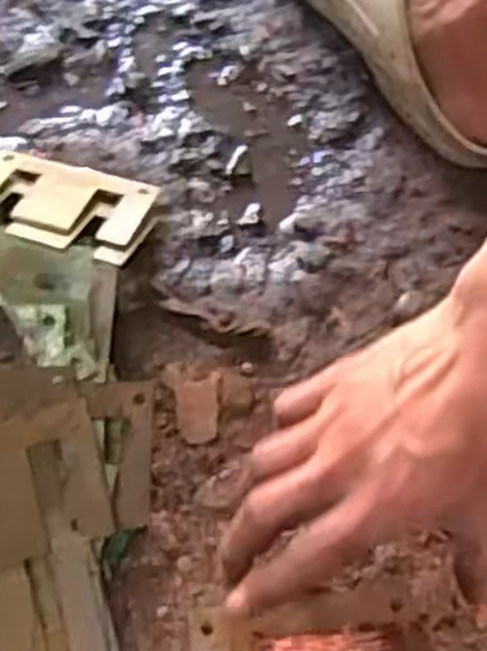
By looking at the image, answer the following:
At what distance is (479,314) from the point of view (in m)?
0.429

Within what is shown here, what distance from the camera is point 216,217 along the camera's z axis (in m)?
0.646

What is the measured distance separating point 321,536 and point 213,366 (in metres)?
0.179

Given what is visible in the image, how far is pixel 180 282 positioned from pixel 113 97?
147 millimetres

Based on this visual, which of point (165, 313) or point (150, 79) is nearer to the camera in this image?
point (165, 313)

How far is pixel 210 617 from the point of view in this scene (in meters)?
0.491

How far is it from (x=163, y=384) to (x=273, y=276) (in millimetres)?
102

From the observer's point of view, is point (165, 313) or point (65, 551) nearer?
point (65, 551)

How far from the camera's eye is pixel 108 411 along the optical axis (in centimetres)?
54.1

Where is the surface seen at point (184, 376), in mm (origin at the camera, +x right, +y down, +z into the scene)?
(-37, 31, 597)

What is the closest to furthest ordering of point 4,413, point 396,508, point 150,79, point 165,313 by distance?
point 396,508 → point 4,413 → point 165,313 → point 150,79

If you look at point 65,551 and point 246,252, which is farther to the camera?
point 246,252

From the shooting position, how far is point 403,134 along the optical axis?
0.665m

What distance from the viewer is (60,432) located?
20.94 inches

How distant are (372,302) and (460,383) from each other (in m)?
0.198

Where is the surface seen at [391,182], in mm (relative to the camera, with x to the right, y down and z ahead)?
(97, -95, 655)

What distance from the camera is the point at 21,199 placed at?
1.998 ft

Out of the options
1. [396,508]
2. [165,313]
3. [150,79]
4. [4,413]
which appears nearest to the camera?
[396,508]

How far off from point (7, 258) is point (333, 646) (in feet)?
0.938

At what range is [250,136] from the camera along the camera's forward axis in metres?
0.667

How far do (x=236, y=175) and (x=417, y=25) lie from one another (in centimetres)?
14.9

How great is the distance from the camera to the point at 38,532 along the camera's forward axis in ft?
1.741

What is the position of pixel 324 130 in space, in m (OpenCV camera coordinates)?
(0.055, -0.134, 0.670)
